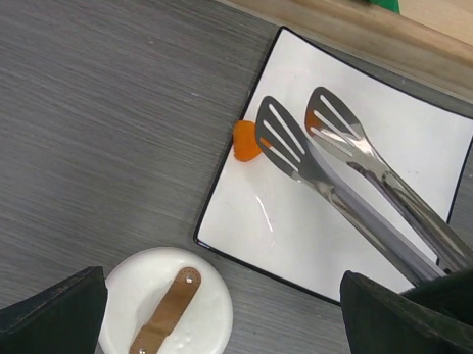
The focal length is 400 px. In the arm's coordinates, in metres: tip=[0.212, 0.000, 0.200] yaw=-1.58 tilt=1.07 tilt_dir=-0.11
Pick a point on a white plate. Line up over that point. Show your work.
White plate: at (265, 220)
Where the gripper would land: (186, 290)
Offset right in the image ≈ 0.065 m
Offset up in the image ≈ 0.059 m
Image right, in the arm's axes = (cos(yaw), sin(yaw)) = (cos(-1.58), sin(-1.58)) = (-0.009, -1.000)
Image up, in the arm's axes = (-sin(yaw), cos(yaw)) = (1.000, -0.009)
Move = offset right × image right + offset up × image up = 0.065 × (-0.009, -1.000) + 0.059 × (1.000, -0.009) = (0.058, -0.066) m
Target = tip + move = (0.212, 0.000) + (0.058, -0.066) = (0.270, -0.066) m
Distance to move = √(0.058² + (-0.066)²) = 0.088 m
Lined up before the move (within 0.02 m)? 0.088 ≥ 0.02, so no
